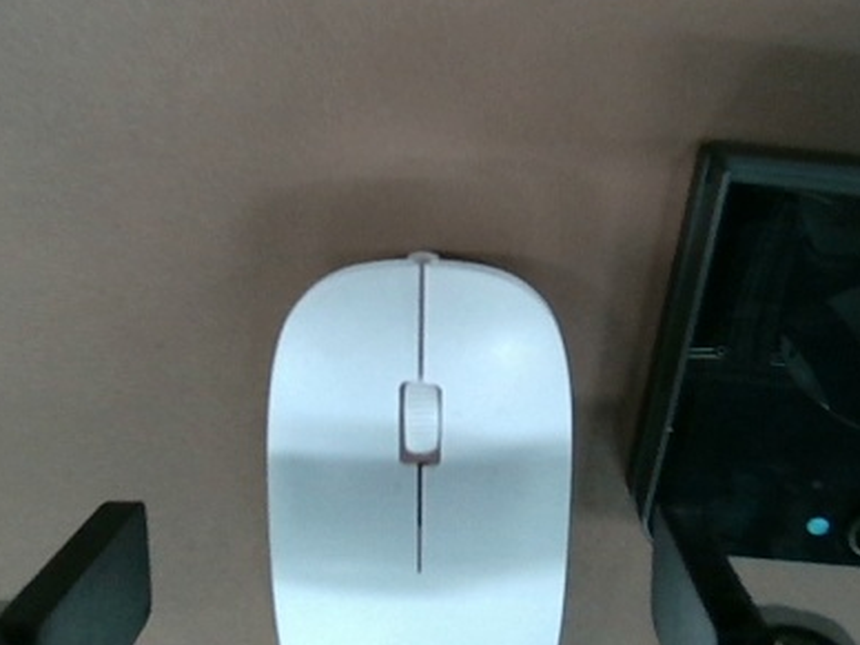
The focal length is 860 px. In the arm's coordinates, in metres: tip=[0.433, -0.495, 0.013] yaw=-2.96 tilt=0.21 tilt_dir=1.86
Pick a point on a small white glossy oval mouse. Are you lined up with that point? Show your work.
Small white glossy oval mouse: pixel (422, 513)
Where the gripper would land: (400, 553)
Gap right in the image ≈ 0.004 m
Gap up in the image ≈ 0.012 m
Image right, in the arm's axes = (cos(yaw), sin(yaw)) = (cos(-2.96), sin(-2.96)) = (-0.984, -0.181)
Image up, in the arm's axes = (-sin(yaw), cos(yaw)) = (0.181, -0.984)
Move = gap right × image right + gap up × image up = 0.004 × (-0.984, -0.181) + 0.012 × (0.181, -0.984) = (-0.002, -0.013) m
Goal = tip + move = (0.433, -0.495) + (-0.002, -0.013) = (0.431, -0.508) m
Distance to move = √((-0.002)² + (-0.013)²) = 0.013 m
Lined up (within 0.02 m)? 0.013 < 0.02, so yes
